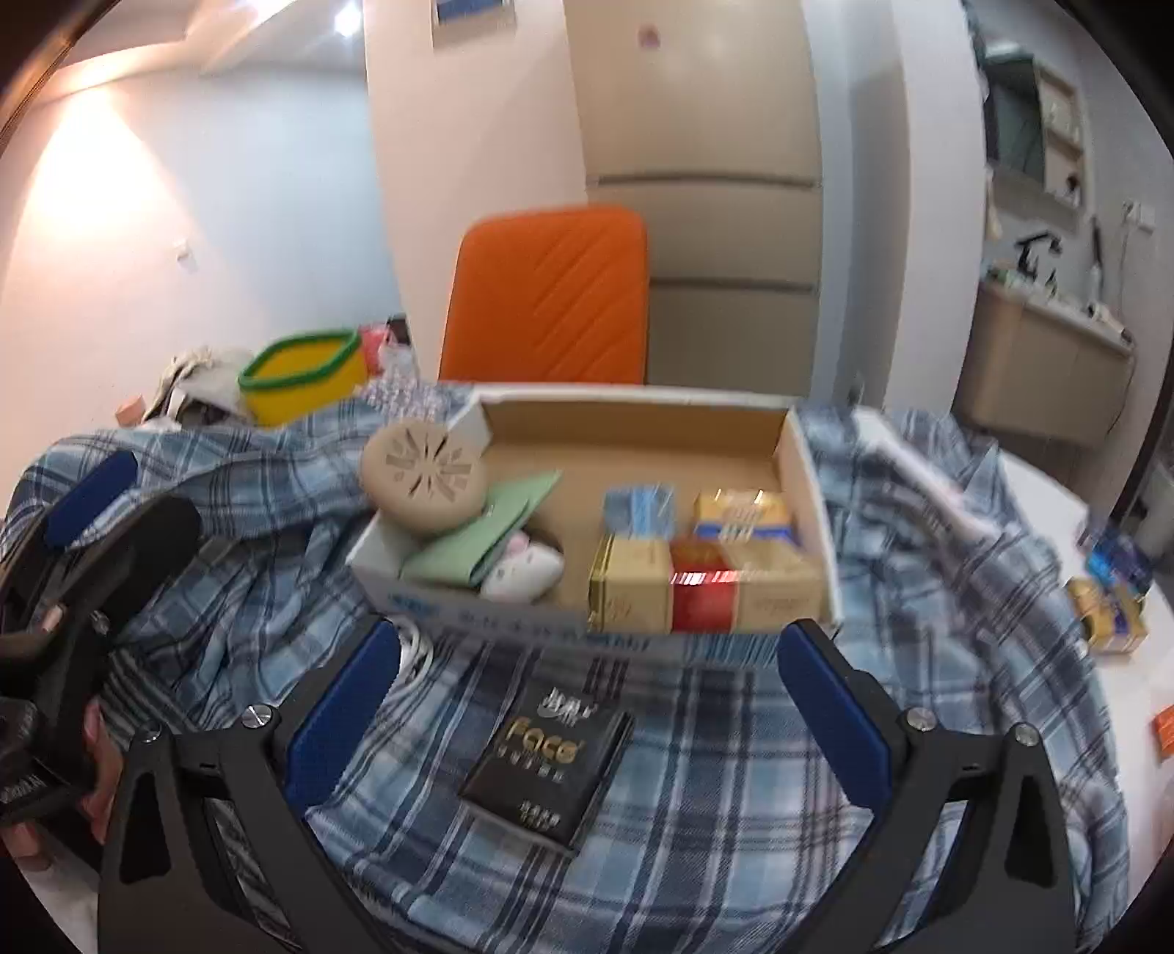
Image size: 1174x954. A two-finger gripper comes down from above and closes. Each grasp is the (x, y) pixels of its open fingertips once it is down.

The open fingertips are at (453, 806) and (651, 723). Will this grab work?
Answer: Yes

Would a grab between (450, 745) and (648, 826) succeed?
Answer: Yes

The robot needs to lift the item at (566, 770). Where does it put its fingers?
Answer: [[478, 738], [633, 798]]

